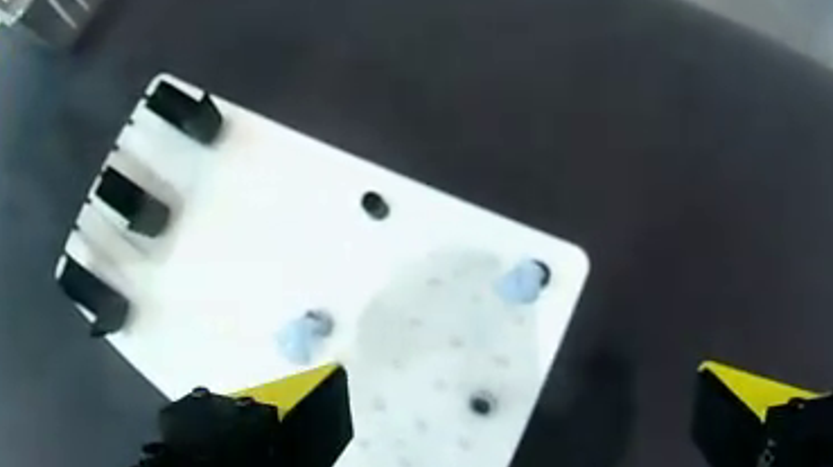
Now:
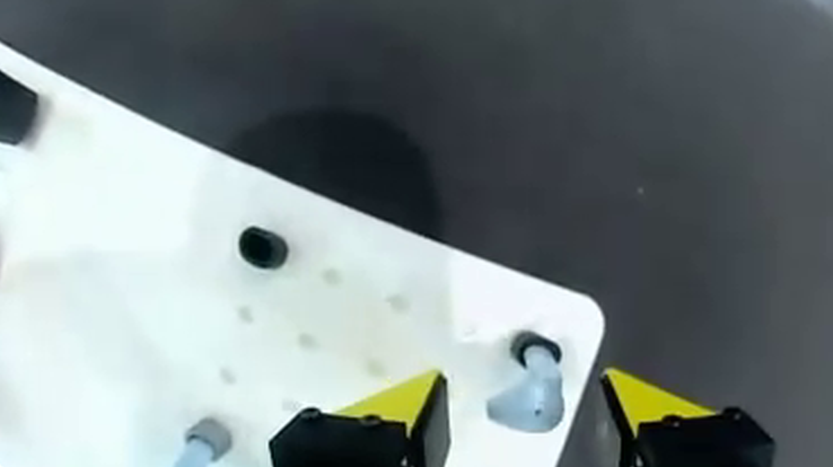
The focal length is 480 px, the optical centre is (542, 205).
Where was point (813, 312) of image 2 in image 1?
[777, 281]
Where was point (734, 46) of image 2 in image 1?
[703, 85]
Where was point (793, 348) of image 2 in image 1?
[757, 308]
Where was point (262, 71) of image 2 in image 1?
[381, 109]
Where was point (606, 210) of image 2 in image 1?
[596, 195]
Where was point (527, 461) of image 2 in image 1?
[527, 354]
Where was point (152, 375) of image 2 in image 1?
[286, 283]
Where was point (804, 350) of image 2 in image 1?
[769, 312]
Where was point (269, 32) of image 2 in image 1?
[385, 87]
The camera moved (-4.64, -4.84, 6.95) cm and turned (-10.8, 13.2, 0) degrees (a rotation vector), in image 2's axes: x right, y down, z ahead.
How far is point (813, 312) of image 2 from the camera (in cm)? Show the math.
Match in image 1: (777, 281)
Lens distortion: too large to triangulate
Depth: about 16.7 cm
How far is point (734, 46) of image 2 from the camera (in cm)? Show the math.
Match in image 1: (703, 85)
Lens distortion: too large to triangulate
Depth: about 17.6 cm
